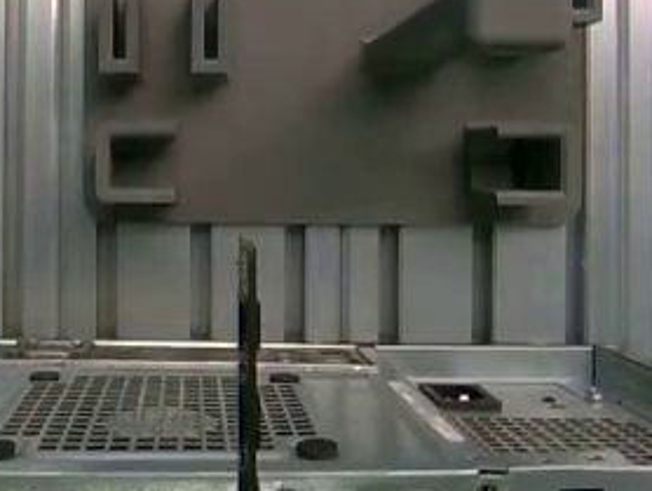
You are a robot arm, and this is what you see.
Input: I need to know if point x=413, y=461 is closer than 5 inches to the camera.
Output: No.
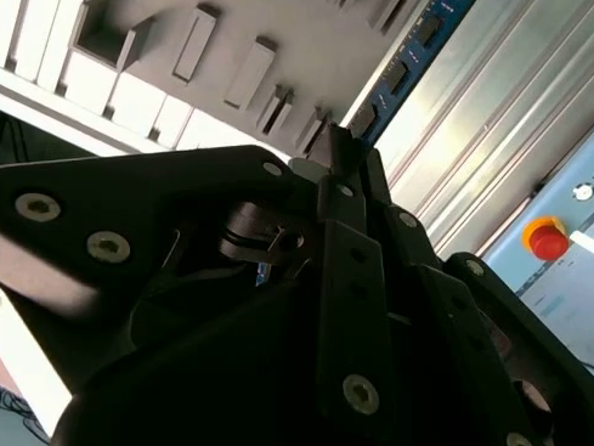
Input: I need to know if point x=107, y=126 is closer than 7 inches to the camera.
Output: No.
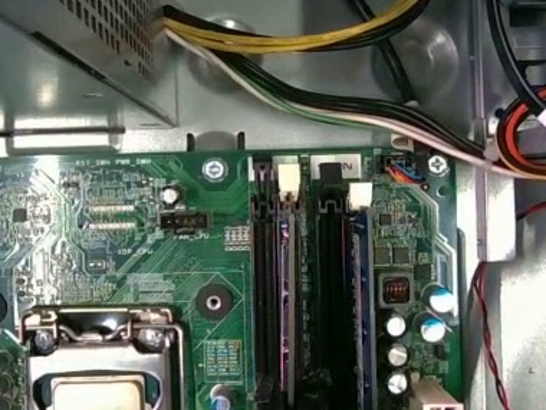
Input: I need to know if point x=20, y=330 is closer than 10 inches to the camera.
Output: Yes.
